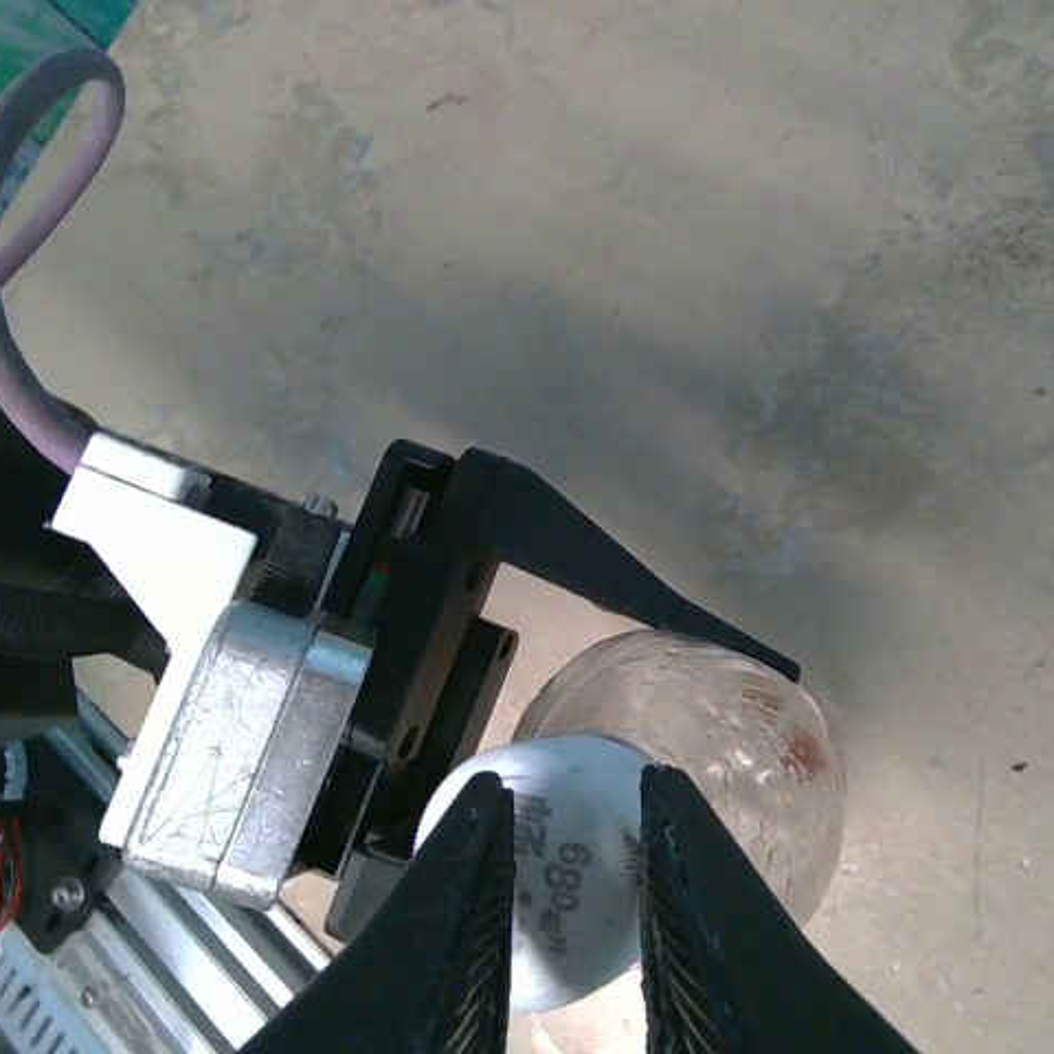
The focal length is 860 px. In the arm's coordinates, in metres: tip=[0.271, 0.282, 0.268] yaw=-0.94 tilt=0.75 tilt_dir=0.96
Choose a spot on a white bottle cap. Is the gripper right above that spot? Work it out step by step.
White bottle cap: pixel (563, 879)
Going straight down, the gripper lands at: (582, 814)
Offset right in the picture ≈ -0.002 m
Offset up in the picture ≈ -0.007 m
Picture right, in the arm's axes = (cos(yaw), sin(yaw)) = (cos(-0.94), sin(-0.94)) = (0.590, -0.808)
Picture up, in the arm's axes = (-sin(yaw), cos(yaw)) = (0.808, 0.590)
Move = offset right * picture right + offset up * picture up = -0.002 * (0.590, -0.808) + (-0.007) * (0.808, 0.590) = (-0.007, -0.003) m
Target = tip + move = (0.271, 0.282) + (-0.007, -0.003) = (0.264, 0.279) m
Distance to move = sqrt((-0.007)^2 + (-0.003)^2) = 0.008 m
Lined up (within 0.02 m)? 0.008 < 0.02, so yes
